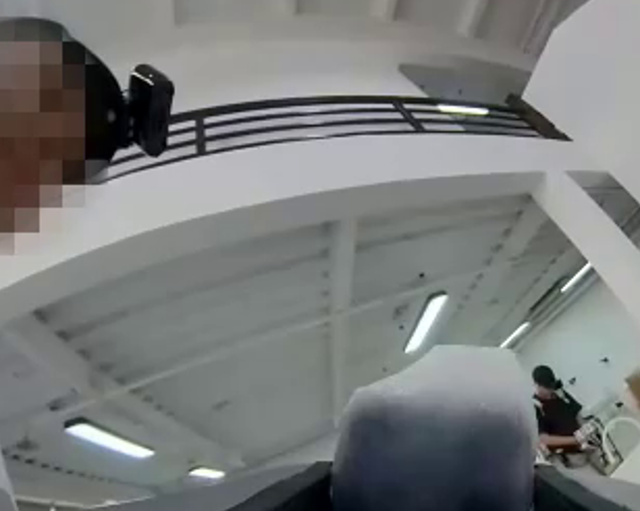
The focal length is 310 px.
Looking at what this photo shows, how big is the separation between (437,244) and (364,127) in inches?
42.16

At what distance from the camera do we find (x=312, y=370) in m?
3.22

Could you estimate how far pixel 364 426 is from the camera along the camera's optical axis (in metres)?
0.09

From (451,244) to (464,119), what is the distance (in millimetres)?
1122

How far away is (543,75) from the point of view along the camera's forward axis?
2441 millimetres

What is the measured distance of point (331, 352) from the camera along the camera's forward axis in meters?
3.04

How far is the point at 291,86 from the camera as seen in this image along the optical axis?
2834 millimetres

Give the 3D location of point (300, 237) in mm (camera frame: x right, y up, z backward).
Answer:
(-117, 105, -1932)

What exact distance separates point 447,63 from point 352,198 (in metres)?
3.30

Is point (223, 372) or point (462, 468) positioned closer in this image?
point (462, 468)

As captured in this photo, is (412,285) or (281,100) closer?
(281,100)

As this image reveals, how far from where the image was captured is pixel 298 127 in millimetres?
2029

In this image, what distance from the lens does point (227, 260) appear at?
1.86 metres

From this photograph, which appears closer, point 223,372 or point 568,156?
point 568,156

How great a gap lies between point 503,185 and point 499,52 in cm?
390.8

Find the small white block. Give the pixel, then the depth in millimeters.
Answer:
(435,455), 76 millimeters

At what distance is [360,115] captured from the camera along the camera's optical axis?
7.532 feet

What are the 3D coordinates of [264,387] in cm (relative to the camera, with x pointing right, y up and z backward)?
(-60.7, -130.0, -309.9)
